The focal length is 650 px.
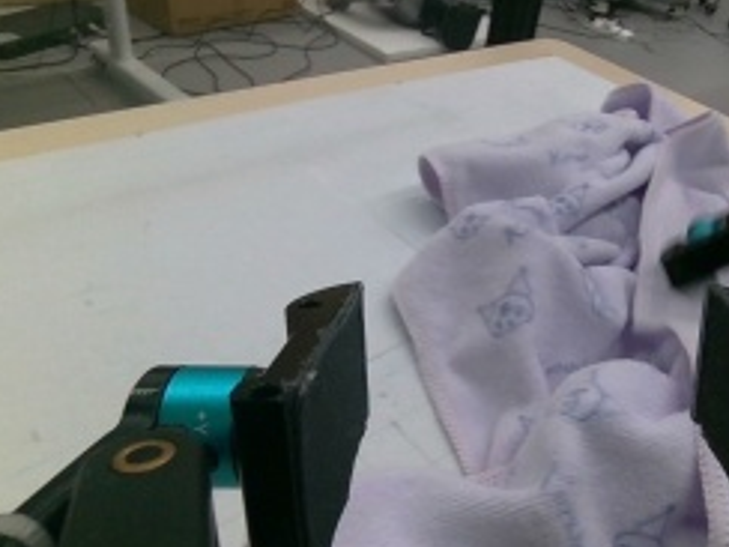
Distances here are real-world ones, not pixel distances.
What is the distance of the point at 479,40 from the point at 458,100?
6.993 feet

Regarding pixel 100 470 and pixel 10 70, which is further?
pixel 10 70

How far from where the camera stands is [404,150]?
435 mm

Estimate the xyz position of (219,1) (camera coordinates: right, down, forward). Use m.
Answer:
(-0.476, -0.921, 2.344)

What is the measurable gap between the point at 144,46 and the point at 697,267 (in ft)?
7.247

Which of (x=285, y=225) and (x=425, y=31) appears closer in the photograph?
(x=285, y=225)

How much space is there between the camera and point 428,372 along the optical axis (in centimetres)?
27.2

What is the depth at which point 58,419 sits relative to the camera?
0.250 m

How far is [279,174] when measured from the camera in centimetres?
39.6

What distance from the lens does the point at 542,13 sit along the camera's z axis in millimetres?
3000

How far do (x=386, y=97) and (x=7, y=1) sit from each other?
84.39 inches

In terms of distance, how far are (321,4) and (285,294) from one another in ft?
8.214

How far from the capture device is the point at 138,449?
0.070 m

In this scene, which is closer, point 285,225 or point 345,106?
point 285,225

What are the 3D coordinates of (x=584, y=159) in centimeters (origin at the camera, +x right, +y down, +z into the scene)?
(12.3, -6.4, 35.1)

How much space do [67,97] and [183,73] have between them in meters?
0.349

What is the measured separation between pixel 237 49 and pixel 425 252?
2132mm

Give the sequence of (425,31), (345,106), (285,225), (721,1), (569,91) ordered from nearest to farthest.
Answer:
(285,225)
(345,106)
(569,91)
(425,31)
(721,1)

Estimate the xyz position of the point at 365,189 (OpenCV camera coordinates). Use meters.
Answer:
(0.003, -0.049, 0.392)

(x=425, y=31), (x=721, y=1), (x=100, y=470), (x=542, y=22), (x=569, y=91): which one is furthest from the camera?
(x=721, y=1)

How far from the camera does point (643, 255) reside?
300 mm

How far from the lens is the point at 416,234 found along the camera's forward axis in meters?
0.359

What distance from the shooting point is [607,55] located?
2656mm
